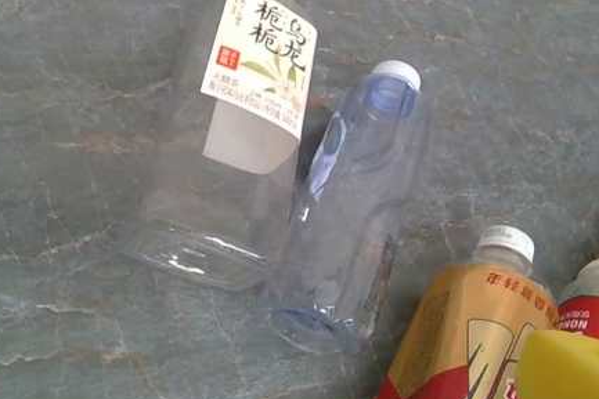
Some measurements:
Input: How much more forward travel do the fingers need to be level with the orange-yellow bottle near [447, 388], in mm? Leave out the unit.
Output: 99
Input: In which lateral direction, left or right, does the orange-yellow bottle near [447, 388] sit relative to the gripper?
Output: right
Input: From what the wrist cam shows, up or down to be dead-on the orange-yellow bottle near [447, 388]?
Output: down
